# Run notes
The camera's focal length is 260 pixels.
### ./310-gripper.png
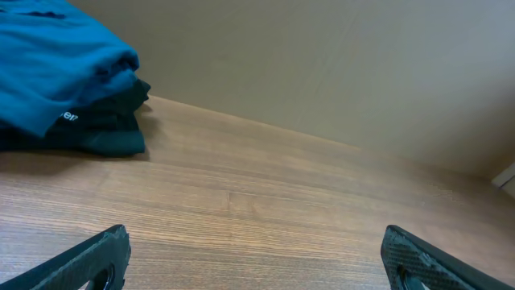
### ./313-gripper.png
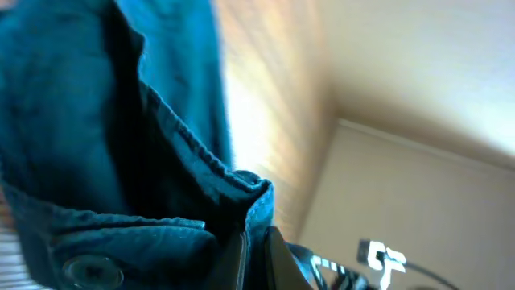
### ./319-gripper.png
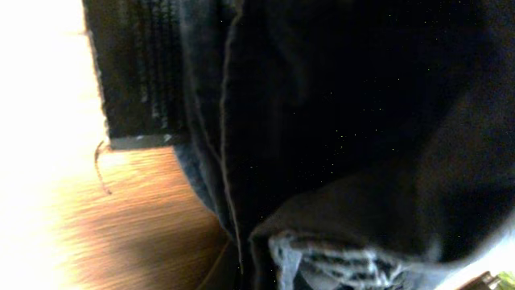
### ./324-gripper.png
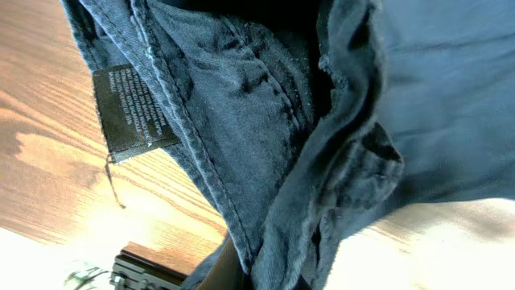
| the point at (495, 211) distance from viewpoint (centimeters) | 33 |
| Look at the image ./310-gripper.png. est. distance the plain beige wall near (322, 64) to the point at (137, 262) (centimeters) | 53 |
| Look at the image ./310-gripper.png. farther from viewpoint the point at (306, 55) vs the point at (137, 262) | point at (306, 55) |
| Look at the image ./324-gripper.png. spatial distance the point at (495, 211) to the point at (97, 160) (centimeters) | 54 |
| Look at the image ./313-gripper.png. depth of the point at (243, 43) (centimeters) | 39 |
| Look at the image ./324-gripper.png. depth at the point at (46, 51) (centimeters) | 33 |
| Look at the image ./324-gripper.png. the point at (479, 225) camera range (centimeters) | 34 |
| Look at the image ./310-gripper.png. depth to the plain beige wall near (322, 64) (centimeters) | 60 |
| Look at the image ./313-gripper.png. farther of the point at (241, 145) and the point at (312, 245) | point at (312, 245) |
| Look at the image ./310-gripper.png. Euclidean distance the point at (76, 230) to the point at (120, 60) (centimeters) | 24 |
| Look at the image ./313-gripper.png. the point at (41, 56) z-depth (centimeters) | 18 |
